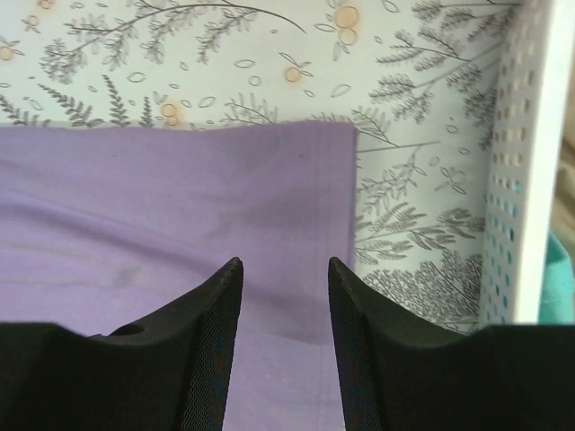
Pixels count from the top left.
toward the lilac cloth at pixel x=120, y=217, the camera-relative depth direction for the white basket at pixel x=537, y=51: farther
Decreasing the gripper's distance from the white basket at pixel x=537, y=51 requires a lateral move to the right.
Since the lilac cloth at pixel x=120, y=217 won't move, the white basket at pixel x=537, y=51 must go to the left in the image to meet it.
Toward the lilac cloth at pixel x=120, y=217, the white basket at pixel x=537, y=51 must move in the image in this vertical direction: down.
